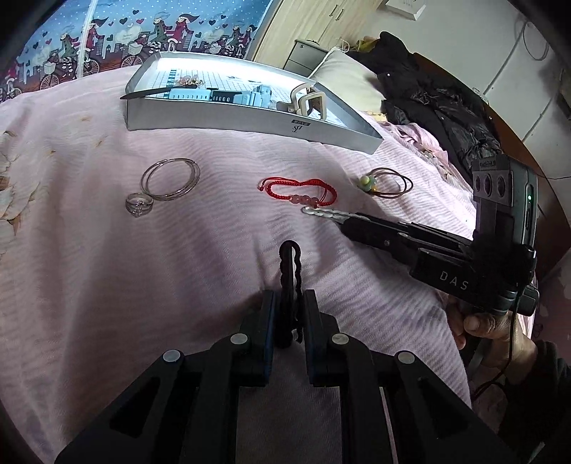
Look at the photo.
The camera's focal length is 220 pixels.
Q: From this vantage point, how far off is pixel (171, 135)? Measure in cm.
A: ~16.3 cm
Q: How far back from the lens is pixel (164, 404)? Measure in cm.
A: ~4.1 cm
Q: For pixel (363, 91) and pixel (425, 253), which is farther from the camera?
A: pixel (363, 91)
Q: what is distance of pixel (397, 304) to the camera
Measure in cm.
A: ~14.1 cm
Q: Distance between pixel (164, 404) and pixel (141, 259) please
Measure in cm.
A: ~7.7 cm
